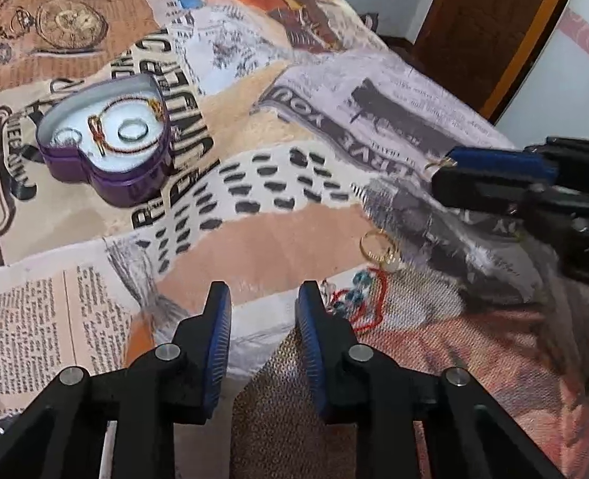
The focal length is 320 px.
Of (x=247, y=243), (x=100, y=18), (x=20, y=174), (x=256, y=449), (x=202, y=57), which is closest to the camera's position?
(x=256, y=449)

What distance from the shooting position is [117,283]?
0.515 feet

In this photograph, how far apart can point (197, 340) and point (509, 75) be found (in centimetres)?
127.6

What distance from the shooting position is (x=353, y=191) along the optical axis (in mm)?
180

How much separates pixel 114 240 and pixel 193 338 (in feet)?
0.393

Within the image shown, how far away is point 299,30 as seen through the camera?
1.413ft

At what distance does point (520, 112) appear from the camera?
91.1 cm

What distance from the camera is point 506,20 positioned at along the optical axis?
3.748 feet

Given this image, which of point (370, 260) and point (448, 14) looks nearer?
point (370, 260)

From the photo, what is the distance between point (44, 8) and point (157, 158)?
0.434m

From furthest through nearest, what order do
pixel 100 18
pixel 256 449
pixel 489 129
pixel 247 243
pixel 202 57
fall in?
pixel 100 18 → pixel 489 129 → pixel 202 57 → pixel 247 243 → pixel 256 449

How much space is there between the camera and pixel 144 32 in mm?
396

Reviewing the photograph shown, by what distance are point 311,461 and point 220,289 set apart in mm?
70

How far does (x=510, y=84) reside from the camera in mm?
873

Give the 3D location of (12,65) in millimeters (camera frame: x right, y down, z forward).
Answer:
(-377, -227, 260)

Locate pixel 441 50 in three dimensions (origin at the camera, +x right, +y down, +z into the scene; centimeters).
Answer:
(95.9, -114.7, 162.3)

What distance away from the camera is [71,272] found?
0.152 metres

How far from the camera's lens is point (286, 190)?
16.5 cm

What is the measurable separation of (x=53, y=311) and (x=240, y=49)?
275 mm

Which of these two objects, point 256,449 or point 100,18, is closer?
point 256,449

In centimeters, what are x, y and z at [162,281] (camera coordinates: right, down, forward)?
(-6.0, 2.0, 13.7)

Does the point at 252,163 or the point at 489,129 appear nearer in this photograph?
the point at 252,163

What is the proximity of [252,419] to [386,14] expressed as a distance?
7.095 feet
